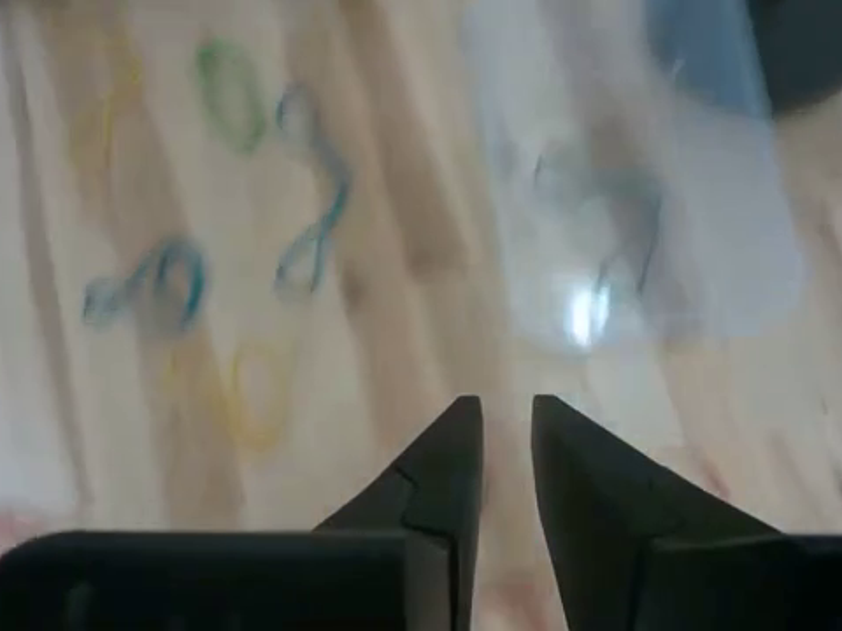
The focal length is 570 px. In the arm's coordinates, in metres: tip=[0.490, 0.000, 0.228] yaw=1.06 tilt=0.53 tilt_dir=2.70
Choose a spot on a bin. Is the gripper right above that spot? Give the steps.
Bin: pixel (644, 209)
Going straight down, the gripper lands at: (486, 415)
Gap right in the image ≈ 0.100 m
Gap up in the image ≈ 0.127 m
Image right, in the arm's axes = (cos(yaw), sin(yaw)) = (cos(1.06), sin(1.06)) = (0.489, 0.872)
Image up, in the arm's axes = (-sin(yaw), cos(yaw)) = (-0.872, 0.489)
Move = gap right × image right + gap up × image up = 0.100 × (0.489, 0.872) + 0.127 × (-0.872, 0.489) = (-0.062, 0.149) m
Target = tip + move = (0.490, 0.000) + (-0.062, 0.149) = (0.428, 0.149) m
Distance to move = √((-0.062)² + 0.149²) = 0.161 m
Lined up (within 0.02 m)? 0.161 ≥ 0.02, so no
